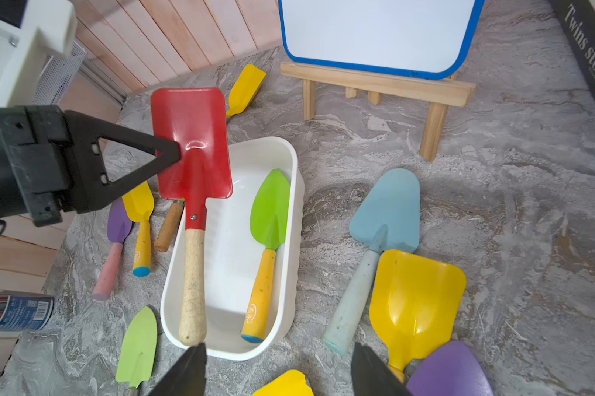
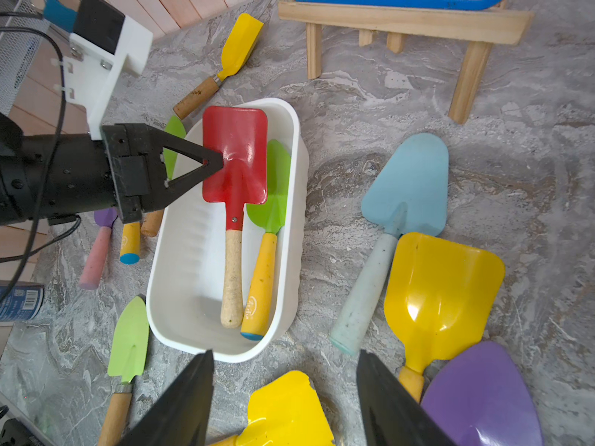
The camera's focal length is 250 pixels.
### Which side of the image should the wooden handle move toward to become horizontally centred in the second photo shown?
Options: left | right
right

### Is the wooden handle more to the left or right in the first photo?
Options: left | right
left

